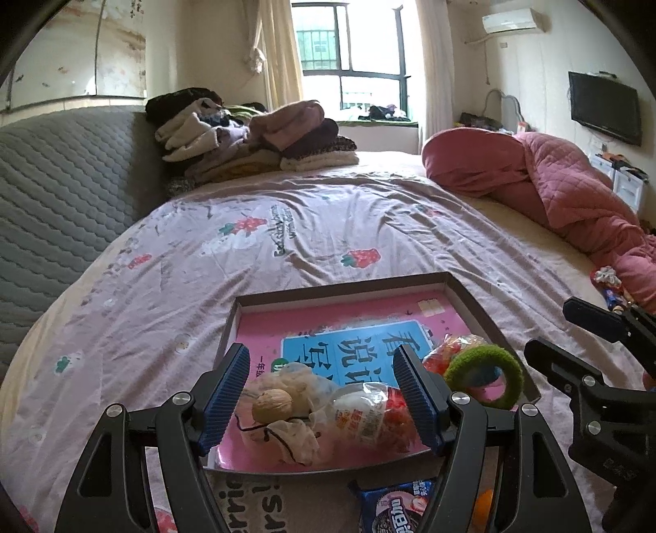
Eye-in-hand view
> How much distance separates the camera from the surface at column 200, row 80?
1.765 metres
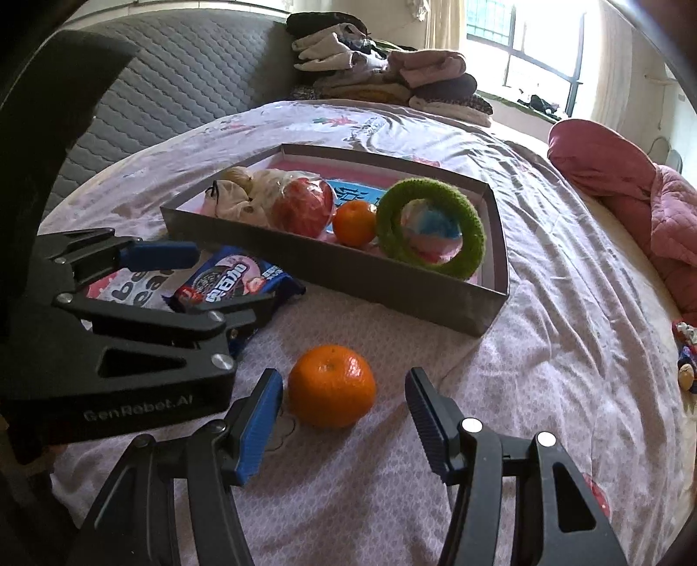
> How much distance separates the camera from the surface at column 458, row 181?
0.291 metres
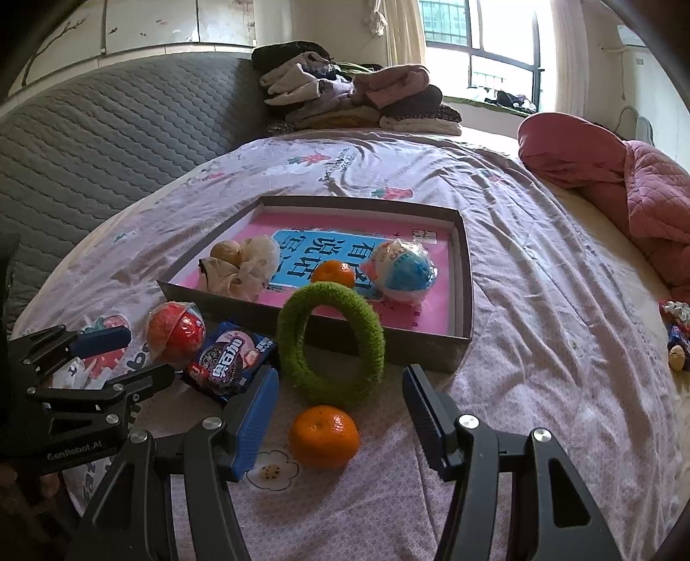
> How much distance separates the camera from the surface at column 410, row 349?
0.174 metres
